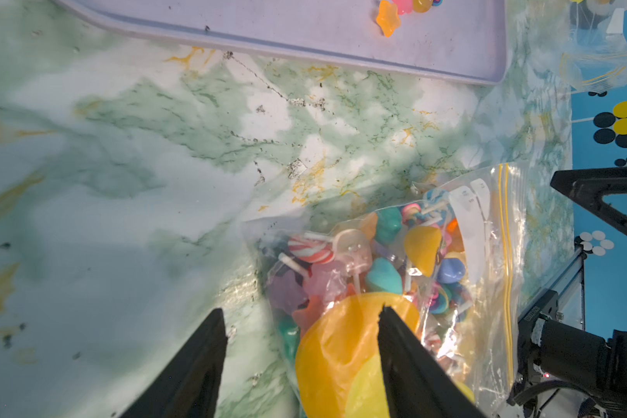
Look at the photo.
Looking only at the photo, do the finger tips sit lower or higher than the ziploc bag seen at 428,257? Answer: lower
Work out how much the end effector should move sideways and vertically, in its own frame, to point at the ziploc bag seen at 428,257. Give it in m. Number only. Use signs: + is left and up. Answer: [-0.077, -0.022]
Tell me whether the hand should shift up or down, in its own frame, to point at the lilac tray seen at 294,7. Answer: up
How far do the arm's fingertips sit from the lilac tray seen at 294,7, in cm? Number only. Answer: 14.9
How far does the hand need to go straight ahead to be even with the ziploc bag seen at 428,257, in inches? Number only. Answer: 2.1
